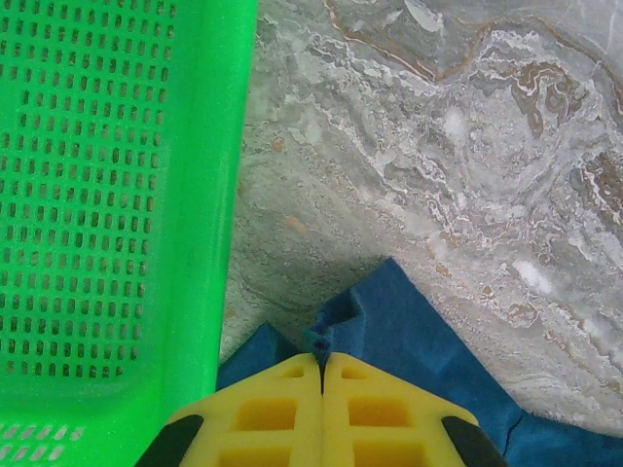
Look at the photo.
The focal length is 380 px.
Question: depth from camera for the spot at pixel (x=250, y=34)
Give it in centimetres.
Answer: ~12.3 cm

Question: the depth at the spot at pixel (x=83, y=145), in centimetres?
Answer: ~19.9 cm

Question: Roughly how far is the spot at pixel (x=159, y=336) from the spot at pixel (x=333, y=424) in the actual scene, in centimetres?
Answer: ~17.3 cm

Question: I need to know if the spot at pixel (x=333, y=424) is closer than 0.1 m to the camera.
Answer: yes

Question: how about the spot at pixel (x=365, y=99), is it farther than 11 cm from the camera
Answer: yes

